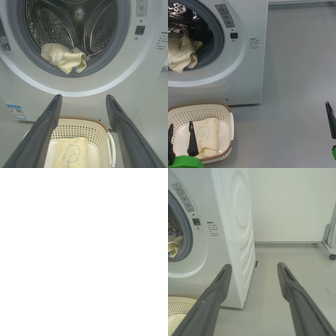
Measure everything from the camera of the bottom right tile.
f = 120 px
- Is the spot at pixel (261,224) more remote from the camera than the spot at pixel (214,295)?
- yes
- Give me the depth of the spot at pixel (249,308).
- 23.7 inches
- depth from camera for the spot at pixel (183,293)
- 23.3 inches
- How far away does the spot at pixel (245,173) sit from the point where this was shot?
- 20.4 inches
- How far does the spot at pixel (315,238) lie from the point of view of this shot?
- 39.0 inches
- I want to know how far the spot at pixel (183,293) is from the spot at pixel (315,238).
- 41.1 inches
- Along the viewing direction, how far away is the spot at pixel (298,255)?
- 38.3 inches
